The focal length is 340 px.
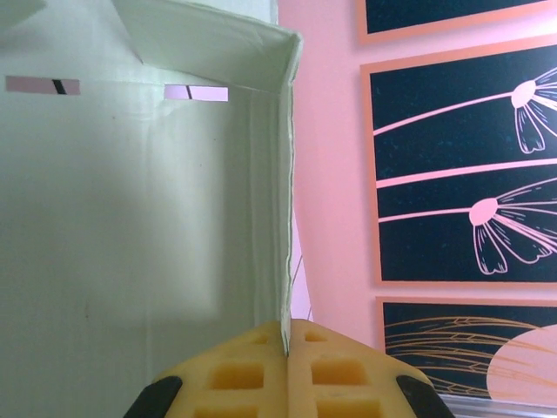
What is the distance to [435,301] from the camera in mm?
535

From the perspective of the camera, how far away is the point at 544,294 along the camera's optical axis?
48.6cm

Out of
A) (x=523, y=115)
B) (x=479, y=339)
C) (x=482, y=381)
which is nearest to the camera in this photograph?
(x=523, y=115)

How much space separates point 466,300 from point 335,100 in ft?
1.18

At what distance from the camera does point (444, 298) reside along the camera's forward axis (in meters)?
0.53

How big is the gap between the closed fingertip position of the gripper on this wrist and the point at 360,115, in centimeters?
38.8

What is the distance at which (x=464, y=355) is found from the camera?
56.9cm

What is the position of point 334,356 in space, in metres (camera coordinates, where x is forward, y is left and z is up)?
(0.071, -0.012, -0.030)

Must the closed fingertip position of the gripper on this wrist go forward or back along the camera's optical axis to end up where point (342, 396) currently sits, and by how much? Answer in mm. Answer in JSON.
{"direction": "back", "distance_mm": 35}

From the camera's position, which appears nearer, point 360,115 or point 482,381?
point 360,115

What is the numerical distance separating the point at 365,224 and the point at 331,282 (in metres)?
0.12

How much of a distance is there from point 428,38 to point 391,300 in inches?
14.82

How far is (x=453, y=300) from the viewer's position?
52.5 centimetres

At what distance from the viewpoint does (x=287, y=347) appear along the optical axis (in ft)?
0.24

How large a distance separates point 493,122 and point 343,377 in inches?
17.09

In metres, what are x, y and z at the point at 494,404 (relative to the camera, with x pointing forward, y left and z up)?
(0.599, -0.381, -0.337)

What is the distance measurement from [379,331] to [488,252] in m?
0.22

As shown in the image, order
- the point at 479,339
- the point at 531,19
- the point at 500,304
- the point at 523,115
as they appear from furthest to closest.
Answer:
the point at 479,339
the point at 500,304
the point at 523,115
the point at 531,19

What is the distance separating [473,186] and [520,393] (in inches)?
15.64

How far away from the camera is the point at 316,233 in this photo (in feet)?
1.71

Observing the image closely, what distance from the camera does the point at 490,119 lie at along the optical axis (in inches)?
15.86

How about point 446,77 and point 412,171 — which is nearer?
point 446,77

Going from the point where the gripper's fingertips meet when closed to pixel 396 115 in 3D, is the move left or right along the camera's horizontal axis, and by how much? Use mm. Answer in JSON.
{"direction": "right", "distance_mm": 144}

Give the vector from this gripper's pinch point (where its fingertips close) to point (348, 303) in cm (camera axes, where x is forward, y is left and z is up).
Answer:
(47.9, -11.5, -11.7)

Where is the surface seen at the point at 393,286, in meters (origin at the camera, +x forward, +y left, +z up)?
(0.540, -0.182, -0.117)

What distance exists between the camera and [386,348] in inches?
23.67
